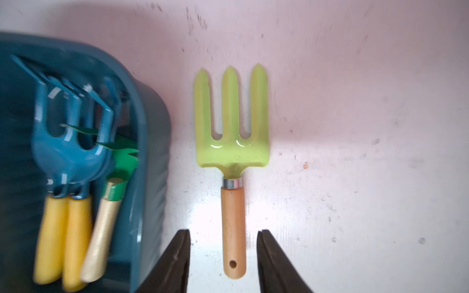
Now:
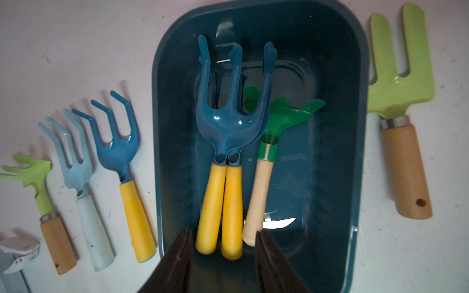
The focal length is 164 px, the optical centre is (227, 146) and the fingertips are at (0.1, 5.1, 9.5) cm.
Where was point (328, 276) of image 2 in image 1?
out of view
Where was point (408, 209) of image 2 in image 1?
[225, 267]
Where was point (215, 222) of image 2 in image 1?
[53, 254]
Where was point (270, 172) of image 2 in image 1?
[116, 211]
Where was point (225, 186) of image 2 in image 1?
[67, 219]
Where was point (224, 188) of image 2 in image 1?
[65, 221]
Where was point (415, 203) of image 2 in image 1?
[228, 263]
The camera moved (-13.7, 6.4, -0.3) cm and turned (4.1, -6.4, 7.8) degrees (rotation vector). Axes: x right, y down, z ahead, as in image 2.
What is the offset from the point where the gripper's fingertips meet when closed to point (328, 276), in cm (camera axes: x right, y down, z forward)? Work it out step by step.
In image 1: out of view, so can't triangulate
Depth by eye ≈ 14.7 cm
Right of the camera ≈ 9.1 cm
Down from the camera ≈ 10.9 cm
From the fingertips = (right, down, depth) - fingertips = (9.1, 10.9, 14.7) - (0.1, 5.1, 9.5) = (9.0, 5.8, 5.2) cm
Between the fingers? no
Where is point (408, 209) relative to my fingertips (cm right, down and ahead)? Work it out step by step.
In image 1: (225, 267)
Lens distortion: small
With the camera's turn undone = (225, 267) rotated by (-4.1, 6.4, -7.8) degrees = (262, 285)
Parallax in x = 262 - 408 = -146 px
Pixels from centre = 262 - 227 = 35 px
Depth = (focal length × move right - pixels from centre × move ahead) / parallax = (164 × (-13.7) - 35 × (-0.3)) / (-146) = (-2246.8 - (-10.5)) / (-146) = -2236.3 / (-146) = 15.3 cm
Right of the camera ≈ 16.9 cm
Down from the camera ≈ 5.5 cm
From the fingertips = (right, down, depth) - fingertips = (16.9, 5.5, 15.3) - (0.1, 5.1, 9.5) = (16.8, 0.4, 5.8) cm
Between the fingers? no
